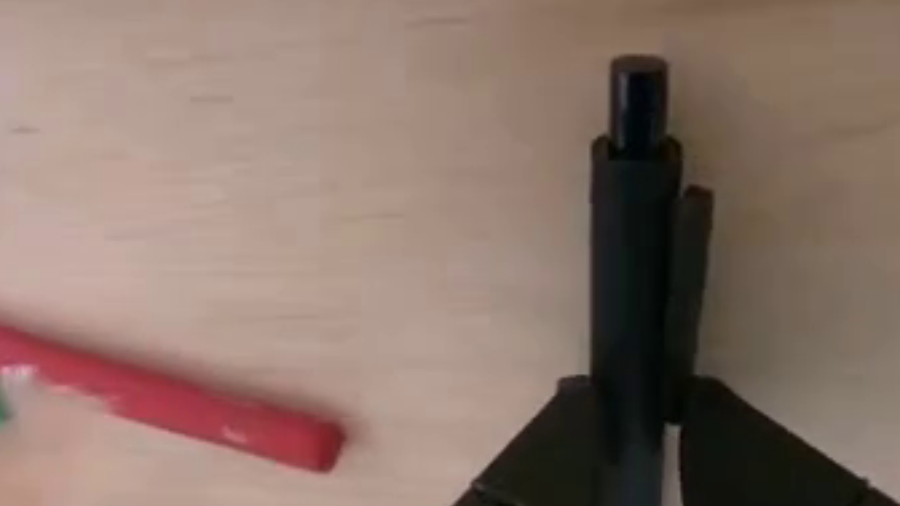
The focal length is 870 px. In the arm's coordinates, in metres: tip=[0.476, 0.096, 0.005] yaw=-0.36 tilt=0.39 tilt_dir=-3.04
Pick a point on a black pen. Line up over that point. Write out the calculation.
Black pen: pixel (633, 285)
Going straight down, the gripper lands at: (653, 410)
Gap right in the picture ≈ -0.002 m
Gap up in the picture ≈ 0.020 m
Picture right, in the arm's axes = (cos(yaw), sin(yaw)) = (cos(-0.36), sin(-0.36)) = (0.936, -0.352)
Picture up, in the arm's axes = (-sin(yaw), cos(yaw)) = (0.352, 0.936)
Move = gap right · picture right + gap up · picture up = -0.002 · (0.936, -0.352) + 0.020 · (0.352, 0.936) = (0.005, 0.019) m
Target = tip + move = (0.476, 0.096) + (0.005, 0.019) = (0.481, 0.115) m
Distance to move = √(0.005² + 0.019²) = 0.01965 m
Lined up before moving (within 0.02 m)? 0.01965 < 0.02, so yes
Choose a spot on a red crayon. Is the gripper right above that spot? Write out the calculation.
Red crayon: pixel (121, 389)
Going straight down, the gripper lands at: (653, 410)
Gap right in the picture ≈ -0.088 m
Gap up in the picture ≈ -0.019 m, after correcting for the viewing angle (in raw pixels, the point is above the landing spot)
Picture right, in the arm's axes = (cos(yaw), sin(yaw)) = (cos(-0.36), sin(-0.36)) = (0.936, -0.352)
Picture up, in the arm's axes = (-sin(yaw), cos(yaw)) = (0.352, 0.936)
Move = gap right · picture right + gap up · picture up = -0.088 · (0.936, -0.352) + (-0.019) · (0.352, 0.936) = (-0.089, 0.013) m
Target = tip + move = (0.476, 0.096) + (-0.089, 0.013) = (0.387, 0.109) m
Distance to move = √((-0.089)² + 0.013²) = 0.090 m
Lined up (within 0.02 m)? 0.090 ≥ 0.02, so no
